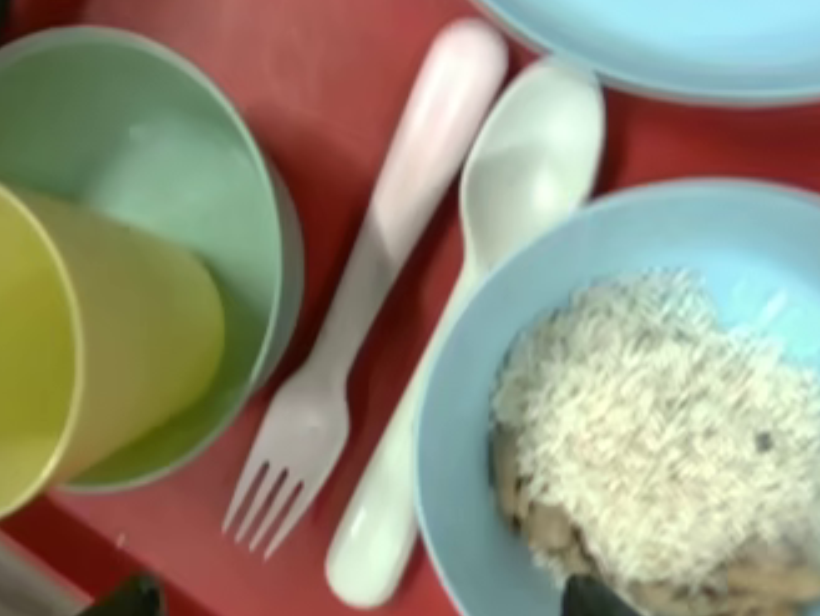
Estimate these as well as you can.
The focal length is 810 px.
> I'd like to know the width of the white utensil handle seen at (464, 63). Measure in centimeters.
1.7
> I'm curious how long the white utensil handle seen at (464, 63) is. Measure in centimeters.
10.0
